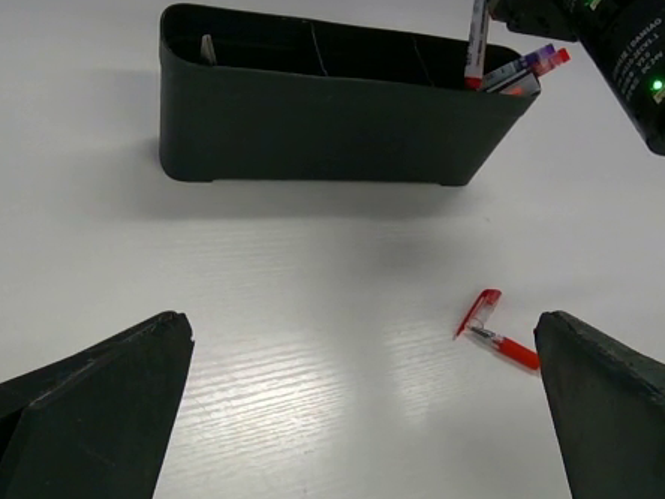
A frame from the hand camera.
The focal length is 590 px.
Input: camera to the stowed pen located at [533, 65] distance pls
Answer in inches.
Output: Around 15.2in.
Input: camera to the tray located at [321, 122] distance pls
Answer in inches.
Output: Around 14.1in.
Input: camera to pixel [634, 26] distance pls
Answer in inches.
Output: Around 8.8in.
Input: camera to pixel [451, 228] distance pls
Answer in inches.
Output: Around 16.7in.
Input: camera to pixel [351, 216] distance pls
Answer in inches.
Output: Around 15.9in.
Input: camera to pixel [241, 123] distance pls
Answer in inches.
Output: Around 13.6in.
